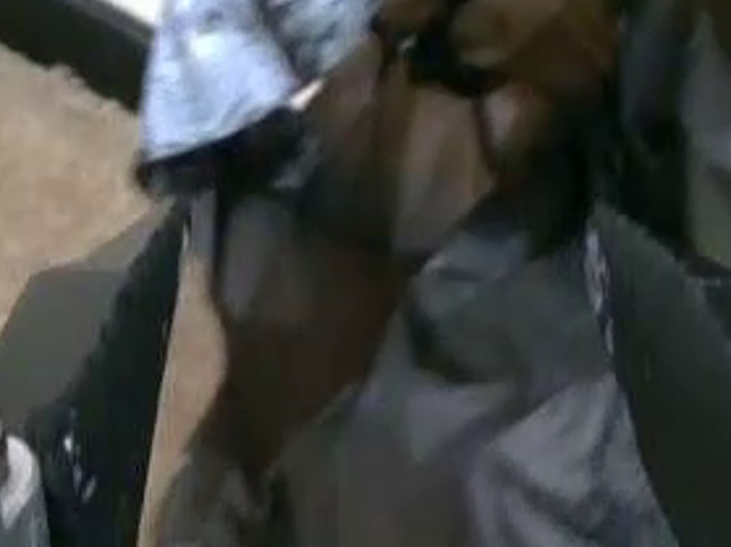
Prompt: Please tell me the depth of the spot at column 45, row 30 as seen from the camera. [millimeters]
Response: 476

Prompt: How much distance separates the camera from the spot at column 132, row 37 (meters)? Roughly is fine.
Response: 0.48

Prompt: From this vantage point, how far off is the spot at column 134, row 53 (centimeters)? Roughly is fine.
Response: 48

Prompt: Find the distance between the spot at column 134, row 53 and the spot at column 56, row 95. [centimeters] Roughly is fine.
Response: 5

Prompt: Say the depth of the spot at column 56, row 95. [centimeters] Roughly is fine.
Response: 48

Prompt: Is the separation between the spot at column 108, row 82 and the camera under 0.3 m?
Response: No

